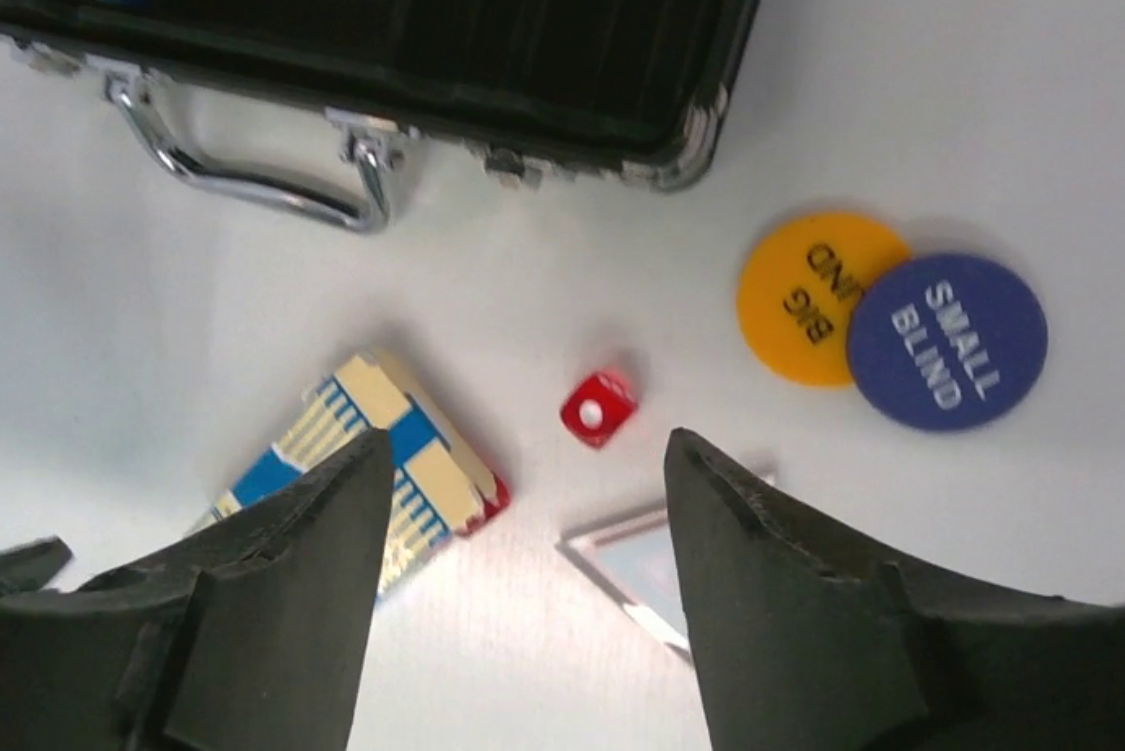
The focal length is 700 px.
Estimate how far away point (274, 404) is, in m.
0.265
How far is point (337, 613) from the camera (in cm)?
10.6
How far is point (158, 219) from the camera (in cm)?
27.9
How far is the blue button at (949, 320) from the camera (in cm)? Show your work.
Physical span ≈ 4.6 cm
Edges: (938, 430), (956, 254)
Apparent span = √((956 - 938)² + (430 - 254)²) = 177 px
Distance from the camera = focal length · physical span / apparent span = 700 · 4.6 / 177 = 18.2 cm
